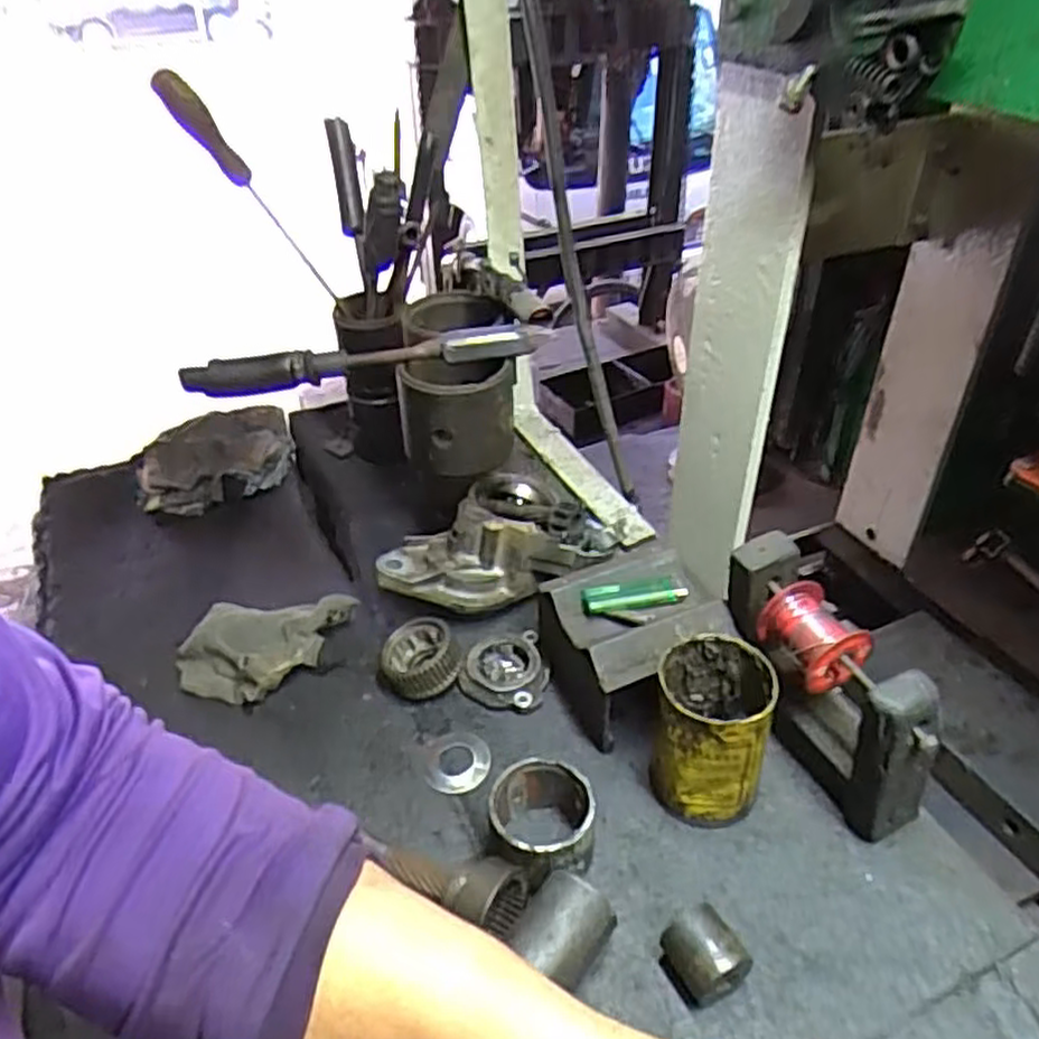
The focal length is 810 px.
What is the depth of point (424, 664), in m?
0.644
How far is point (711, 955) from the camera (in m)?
0.454
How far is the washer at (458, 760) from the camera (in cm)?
60.7
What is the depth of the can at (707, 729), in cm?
55.3
